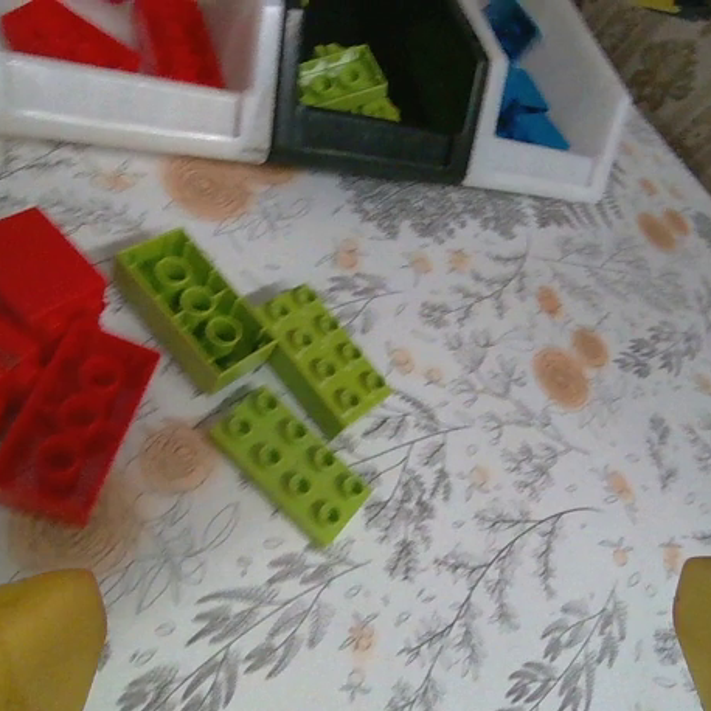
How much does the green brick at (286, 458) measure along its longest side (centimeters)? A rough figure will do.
The actual length of the green brick at (286, 458) is close to 6 centimeters.

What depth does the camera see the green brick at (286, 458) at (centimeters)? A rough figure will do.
Relative to the camera, the green brick at (286, 458) sits at a depth of 24 centimeters.

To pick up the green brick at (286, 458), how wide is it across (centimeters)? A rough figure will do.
From the image, the width of the green brick at (286, 458) is estimated at 3 centimeters.

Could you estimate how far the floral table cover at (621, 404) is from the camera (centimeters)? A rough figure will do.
The camera sees the floral table cover at (621, 404) at a depth of 36 centimeters.

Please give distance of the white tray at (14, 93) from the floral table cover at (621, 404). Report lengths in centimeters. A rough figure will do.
The distance of the white tray at (14, 93) from the floral table cover at (621, 404) is about 34 centimeters.

